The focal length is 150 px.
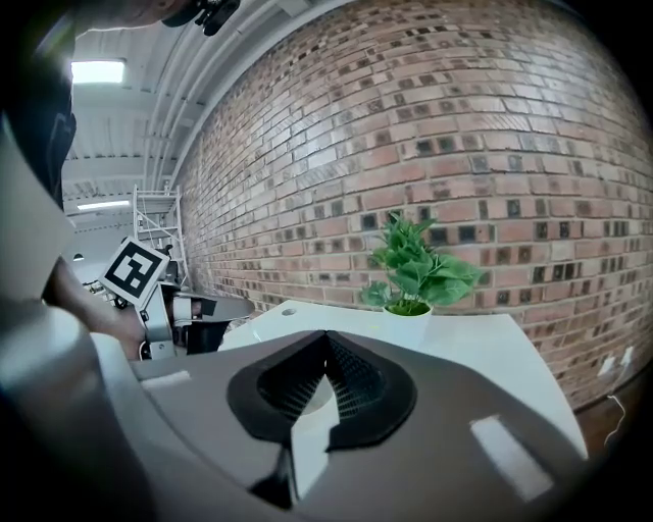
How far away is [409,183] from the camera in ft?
1.191

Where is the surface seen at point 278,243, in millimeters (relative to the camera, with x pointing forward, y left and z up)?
(649, 211, 64)

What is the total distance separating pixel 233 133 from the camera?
723 millimetres

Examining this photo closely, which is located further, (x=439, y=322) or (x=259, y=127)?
(x=259, y=127)

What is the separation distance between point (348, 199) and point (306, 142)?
0.288 meters

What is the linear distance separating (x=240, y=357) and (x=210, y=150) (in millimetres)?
1521

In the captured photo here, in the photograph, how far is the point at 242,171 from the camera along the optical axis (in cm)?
71.3

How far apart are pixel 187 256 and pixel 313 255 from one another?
2.058 m

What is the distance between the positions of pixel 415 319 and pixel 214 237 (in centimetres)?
127.9

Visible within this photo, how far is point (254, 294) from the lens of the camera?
82.3cm

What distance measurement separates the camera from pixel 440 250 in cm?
35.4

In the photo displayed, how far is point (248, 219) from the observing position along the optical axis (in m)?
0.737

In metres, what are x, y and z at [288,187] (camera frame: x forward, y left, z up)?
(0.570, 0.153, 0.280)

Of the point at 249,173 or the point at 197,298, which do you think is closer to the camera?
the point at 197,298

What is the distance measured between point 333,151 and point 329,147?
0.96 inches

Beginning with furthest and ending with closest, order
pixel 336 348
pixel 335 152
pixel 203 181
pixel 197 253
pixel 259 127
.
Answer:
pixel 197 253, pixel 203 181, pixel 259 127, pixel 335 152, pixel 336 348

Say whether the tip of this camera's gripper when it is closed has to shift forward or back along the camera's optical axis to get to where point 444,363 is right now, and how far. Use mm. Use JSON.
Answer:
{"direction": "back", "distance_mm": 49}

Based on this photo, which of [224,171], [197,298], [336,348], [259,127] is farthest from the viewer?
[224,171]

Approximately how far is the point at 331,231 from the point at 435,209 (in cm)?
31.7

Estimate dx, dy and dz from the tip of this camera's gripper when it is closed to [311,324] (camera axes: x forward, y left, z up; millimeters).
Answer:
(347, 40, -154)

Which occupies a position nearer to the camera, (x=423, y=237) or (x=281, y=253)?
(x=423, y=237)

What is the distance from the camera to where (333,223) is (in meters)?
0.501

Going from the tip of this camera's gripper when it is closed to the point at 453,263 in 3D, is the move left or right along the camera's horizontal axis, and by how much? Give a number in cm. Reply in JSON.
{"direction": "right", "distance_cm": 24.3}

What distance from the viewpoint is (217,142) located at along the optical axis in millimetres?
837

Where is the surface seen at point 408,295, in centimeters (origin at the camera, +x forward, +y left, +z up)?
(28.4, -16.4, -7.5)

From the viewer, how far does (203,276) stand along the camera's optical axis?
1.311 meters

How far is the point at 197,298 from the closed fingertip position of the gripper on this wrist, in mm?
152
